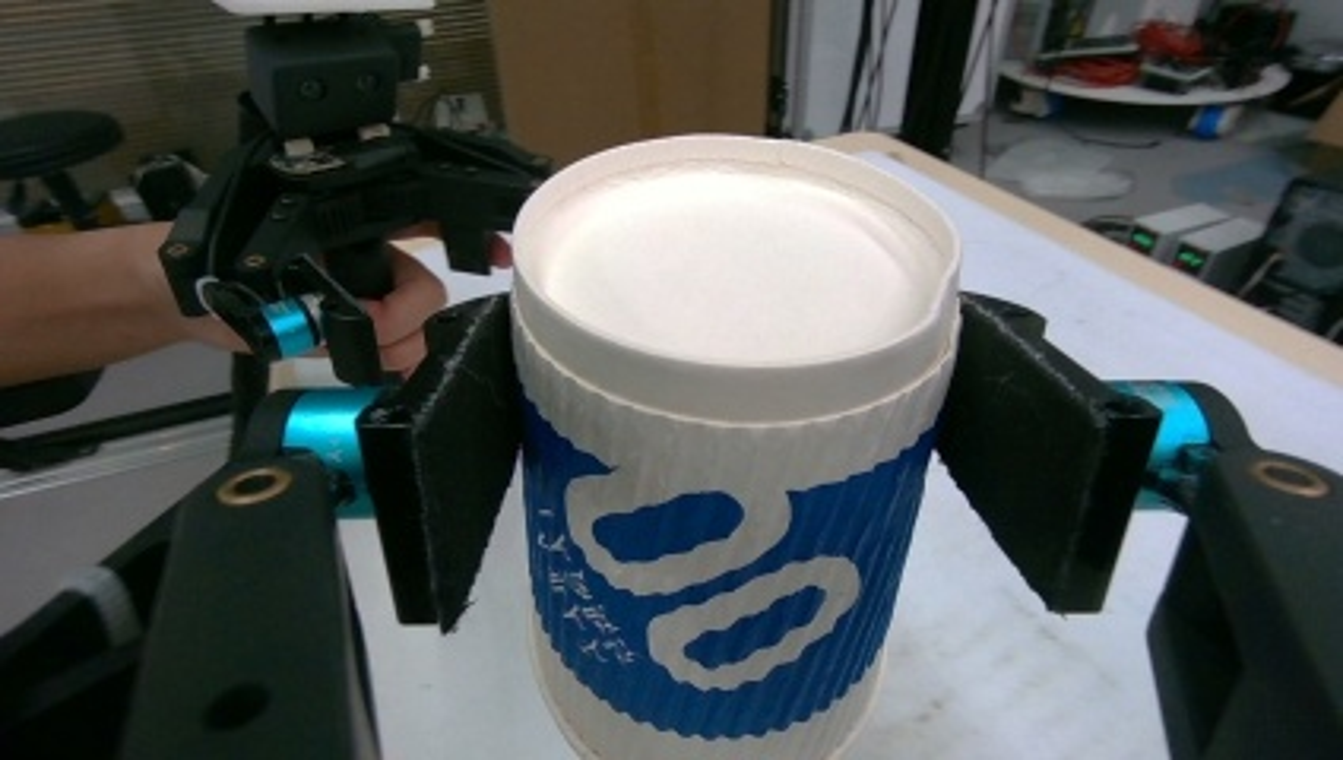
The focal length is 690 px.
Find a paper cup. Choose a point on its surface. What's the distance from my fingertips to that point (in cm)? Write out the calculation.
Where the fingertips would meet: pixel (726, 419), depth ~ 11.2 cm
Paper cup: pixel (733, 264), depth ~ 8.7 cm
Forward = object depth - fingertip depth = 8.7 - 11.2 = -2.5 cm
Right of the fingertips ~ -0.1 cm
Down from the fingertips ~ -2.1 cm
Distance = sqrt(forward**2 + right**2 + down**2) = sqrt((-2.5)**2 + (-0.1)**2 + (-2.1)**2) = 3.3 cm
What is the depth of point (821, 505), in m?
0.080
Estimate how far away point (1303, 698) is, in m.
0.049
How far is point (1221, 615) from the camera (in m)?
0.066
